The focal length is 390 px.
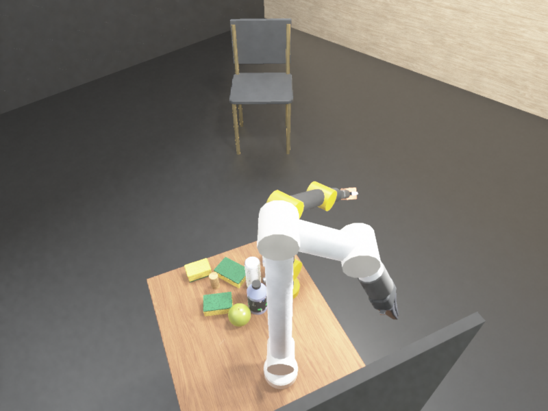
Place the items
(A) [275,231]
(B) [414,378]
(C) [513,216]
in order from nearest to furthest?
1. (A) [275,231]
2. (B) [414,378]
3. (C) [513,216]

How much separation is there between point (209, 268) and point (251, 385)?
1.448 ft

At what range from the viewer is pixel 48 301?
2.105 metres

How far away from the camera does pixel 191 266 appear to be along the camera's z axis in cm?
144.7

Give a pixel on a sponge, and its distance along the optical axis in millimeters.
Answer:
(217, 303), 1337 millimeters

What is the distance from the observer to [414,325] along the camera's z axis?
6.483ft

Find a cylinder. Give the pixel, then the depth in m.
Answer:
(214, 280), 1.382 m

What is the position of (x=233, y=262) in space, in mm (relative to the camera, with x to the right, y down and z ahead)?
(-150, 214, 1464)

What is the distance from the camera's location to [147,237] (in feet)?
7.931

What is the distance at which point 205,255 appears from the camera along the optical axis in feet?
7.576

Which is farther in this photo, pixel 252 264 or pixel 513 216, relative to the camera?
pixel 513 216

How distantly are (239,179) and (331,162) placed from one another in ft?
2.297

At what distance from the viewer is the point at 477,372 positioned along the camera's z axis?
1.807 m

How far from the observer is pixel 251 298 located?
1.282 m

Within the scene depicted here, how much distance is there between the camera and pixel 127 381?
1.798 meters

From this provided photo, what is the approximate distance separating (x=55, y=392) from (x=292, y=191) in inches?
67.97

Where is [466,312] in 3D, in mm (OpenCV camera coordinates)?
(996, 554, 2024)

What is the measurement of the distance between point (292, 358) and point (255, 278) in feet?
1.124

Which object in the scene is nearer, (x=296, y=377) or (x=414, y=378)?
(x=414, y=378)
